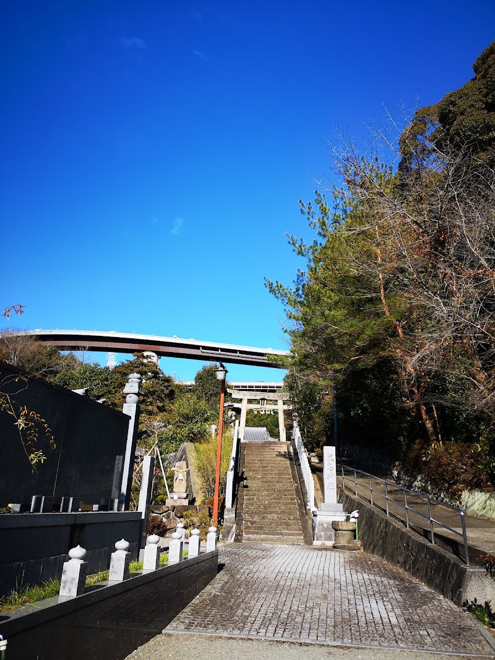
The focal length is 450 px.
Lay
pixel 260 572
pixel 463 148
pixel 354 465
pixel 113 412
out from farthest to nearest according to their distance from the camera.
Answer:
pixel 354 465 > pixel 463 148 > pixel 260 572 > pixel 113 412

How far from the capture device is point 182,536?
20.3ft

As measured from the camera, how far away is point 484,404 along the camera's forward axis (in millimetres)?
9109

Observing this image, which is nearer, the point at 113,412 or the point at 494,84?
the point at 113,412

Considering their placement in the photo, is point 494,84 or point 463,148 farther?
point 494,84

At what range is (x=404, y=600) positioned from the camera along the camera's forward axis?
662 centimetres

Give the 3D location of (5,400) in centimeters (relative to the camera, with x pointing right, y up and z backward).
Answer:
(-234, -68, -435)

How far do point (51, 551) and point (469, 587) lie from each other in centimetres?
548

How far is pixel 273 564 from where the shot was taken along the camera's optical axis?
922 centimetres

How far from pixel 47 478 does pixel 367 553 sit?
8.71 metres

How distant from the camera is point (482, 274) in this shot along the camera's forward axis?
29.5 ft

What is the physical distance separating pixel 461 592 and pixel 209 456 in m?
13.5

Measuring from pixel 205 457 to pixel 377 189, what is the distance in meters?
13.3

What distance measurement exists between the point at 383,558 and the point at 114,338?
43.1 meters

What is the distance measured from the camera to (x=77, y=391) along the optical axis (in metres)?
7.04

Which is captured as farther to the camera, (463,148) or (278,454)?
(278,454)

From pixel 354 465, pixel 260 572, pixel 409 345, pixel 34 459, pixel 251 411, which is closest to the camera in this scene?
pixel 34 459

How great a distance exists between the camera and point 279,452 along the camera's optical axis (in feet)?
70.9

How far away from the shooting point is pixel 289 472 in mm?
18344

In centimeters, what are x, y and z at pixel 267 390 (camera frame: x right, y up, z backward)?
(208, -628, -4644)

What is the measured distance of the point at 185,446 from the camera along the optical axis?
21719 millimetres

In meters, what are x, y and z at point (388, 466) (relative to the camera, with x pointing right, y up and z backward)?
(5.51, -5.32, -17.45)

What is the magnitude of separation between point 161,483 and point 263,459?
15.3 ft
